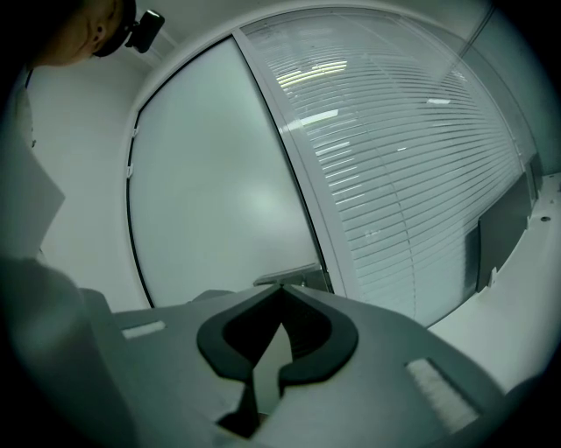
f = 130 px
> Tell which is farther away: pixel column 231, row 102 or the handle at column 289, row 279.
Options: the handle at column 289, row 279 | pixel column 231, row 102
pixel column 231, row 102
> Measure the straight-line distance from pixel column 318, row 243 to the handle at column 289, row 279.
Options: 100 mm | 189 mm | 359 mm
100 mm
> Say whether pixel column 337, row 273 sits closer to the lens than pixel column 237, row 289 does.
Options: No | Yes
Yes
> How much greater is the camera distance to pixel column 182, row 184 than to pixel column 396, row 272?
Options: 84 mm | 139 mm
139 mm
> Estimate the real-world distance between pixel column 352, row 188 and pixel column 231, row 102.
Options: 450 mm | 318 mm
450 mm
